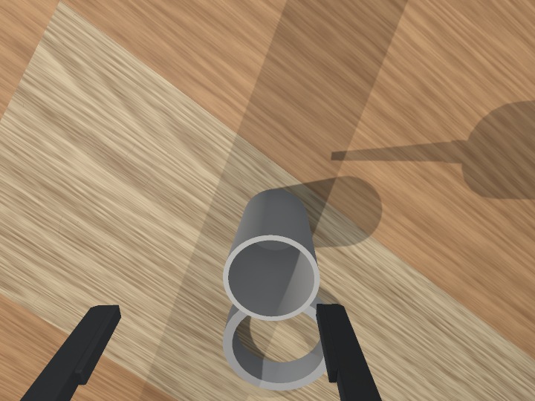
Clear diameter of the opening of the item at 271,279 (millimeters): 47
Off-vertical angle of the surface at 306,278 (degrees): 1
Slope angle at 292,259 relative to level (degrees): 89
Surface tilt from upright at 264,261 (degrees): 1
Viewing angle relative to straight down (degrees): 18
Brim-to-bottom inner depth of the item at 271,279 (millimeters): 84
